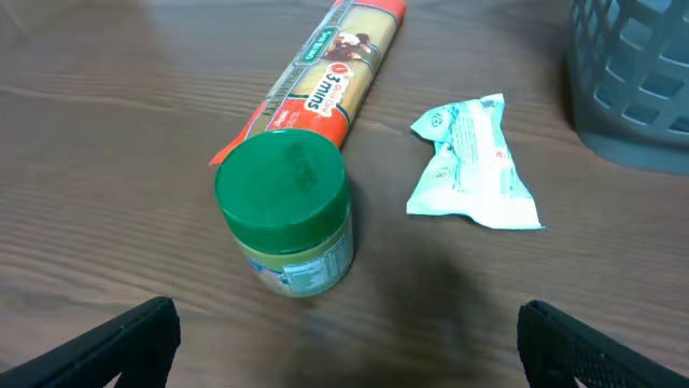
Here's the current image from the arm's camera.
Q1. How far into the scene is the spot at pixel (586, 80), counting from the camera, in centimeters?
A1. Maybe 26.7 centimeters.

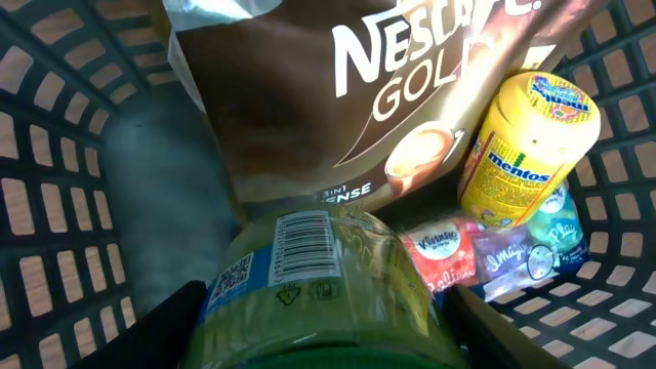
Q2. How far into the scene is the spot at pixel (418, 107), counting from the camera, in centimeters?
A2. Maybe 16.9 centimeters.

